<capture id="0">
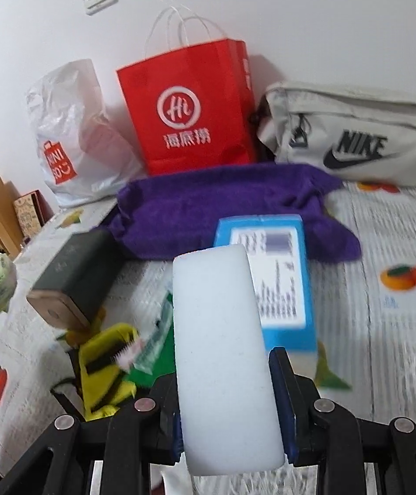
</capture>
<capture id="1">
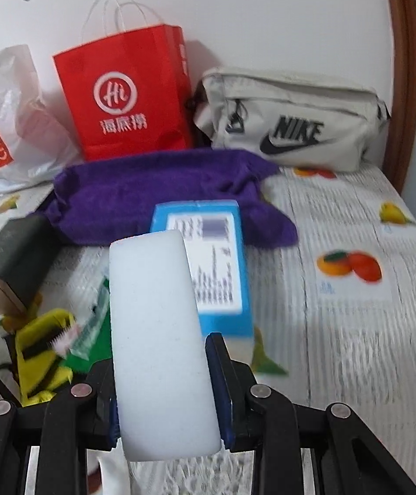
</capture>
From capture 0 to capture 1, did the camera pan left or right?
right
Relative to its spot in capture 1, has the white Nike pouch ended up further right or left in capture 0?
right
